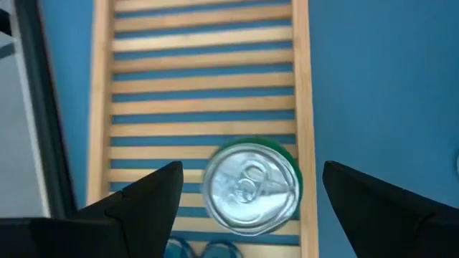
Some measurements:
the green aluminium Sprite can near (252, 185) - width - 6 centimetres.
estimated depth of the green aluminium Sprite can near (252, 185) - 14 centimetres.
